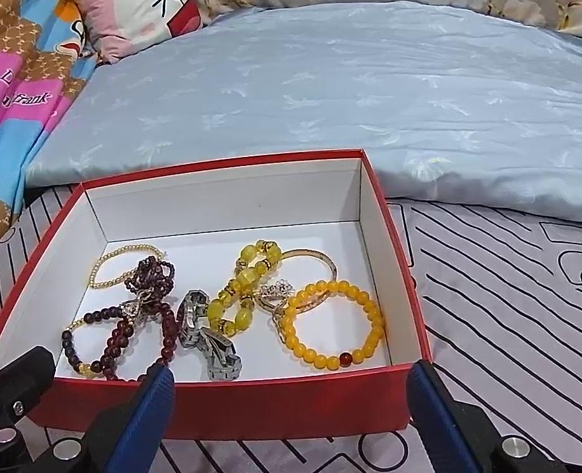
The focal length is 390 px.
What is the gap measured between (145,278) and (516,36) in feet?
3.041

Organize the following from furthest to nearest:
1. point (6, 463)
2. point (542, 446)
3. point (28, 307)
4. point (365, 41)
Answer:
point (365, 41) → point (28, 307) → point (542, 446) → point (6, 463)

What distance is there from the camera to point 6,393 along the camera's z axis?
0.097 metres

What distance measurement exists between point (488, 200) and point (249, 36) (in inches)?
25.71

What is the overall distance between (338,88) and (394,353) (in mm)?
366

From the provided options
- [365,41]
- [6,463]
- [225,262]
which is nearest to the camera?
[6,463]

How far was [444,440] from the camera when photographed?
7.6 cm

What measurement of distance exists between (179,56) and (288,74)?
0.288m

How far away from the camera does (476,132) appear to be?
14.33 inches

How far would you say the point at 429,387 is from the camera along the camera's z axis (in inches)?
3.51

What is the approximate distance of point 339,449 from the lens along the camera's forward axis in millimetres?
177

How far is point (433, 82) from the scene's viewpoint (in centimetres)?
48.5

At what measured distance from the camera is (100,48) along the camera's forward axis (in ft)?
2.436

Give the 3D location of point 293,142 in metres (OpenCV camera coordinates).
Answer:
(0.003, -0.088, 0.363)

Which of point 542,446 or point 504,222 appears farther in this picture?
point 504,222

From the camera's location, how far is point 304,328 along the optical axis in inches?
9.47

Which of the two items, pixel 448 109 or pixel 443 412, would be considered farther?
pixel 448 109

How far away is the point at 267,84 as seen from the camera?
495 millimetres

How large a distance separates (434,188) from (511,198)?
7.0cm

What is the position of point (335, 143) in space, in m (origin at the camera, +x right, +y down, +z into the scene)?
(0.040, -0.086, 0.356)

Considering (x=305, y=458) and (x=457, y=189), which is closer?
(x=305, y=458)

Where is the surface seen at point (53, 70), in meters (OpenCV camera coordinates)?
(-0.413, -0.301, 0.555)

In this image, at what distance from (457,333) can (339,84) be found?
0.366 m
